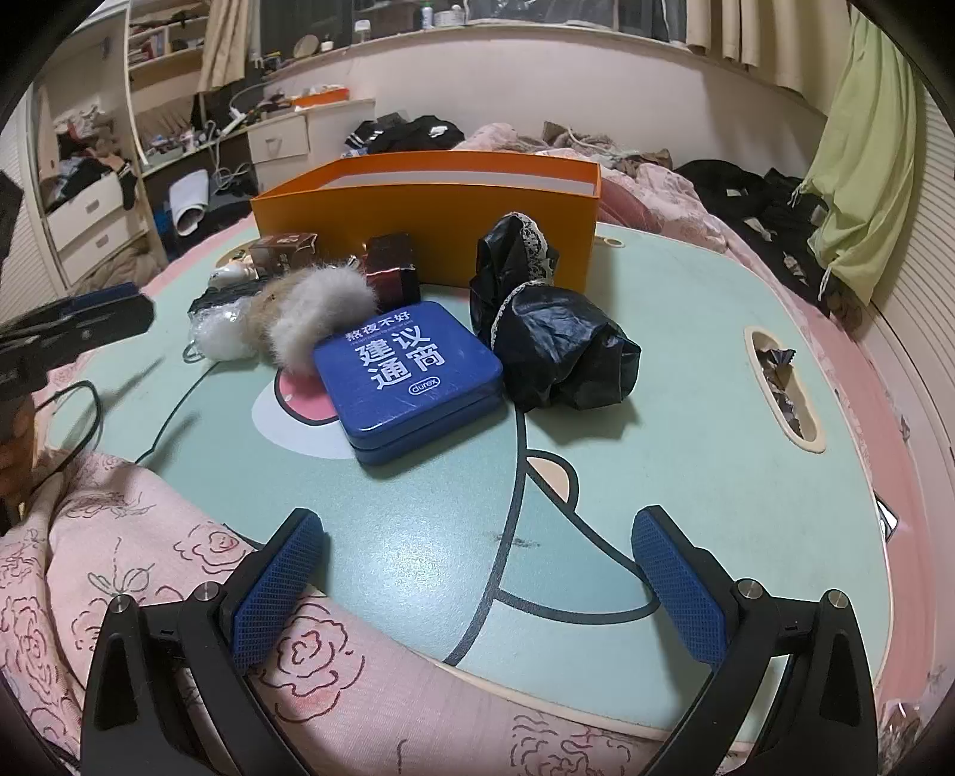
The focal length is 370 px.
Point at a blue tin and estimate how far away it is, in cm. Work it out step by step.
Position in the image: (406, 378)
Edges: (336, 410), (482, 343)
Apparent size = sqrt((482 - 336)^2 + (410 - 343)^2) = 161 px
True size ≈ 6.1 cm
Distance = focal length * true size / apparent size = 370 * 6.1 / 161 = 14.0 cm
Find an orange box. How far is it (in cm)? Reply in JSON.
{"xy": [446, 197], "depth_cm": 16.8}
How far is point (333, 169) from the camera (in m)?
0.273
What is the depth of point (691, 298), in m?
0.219
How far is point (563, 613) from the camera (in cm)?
9.5
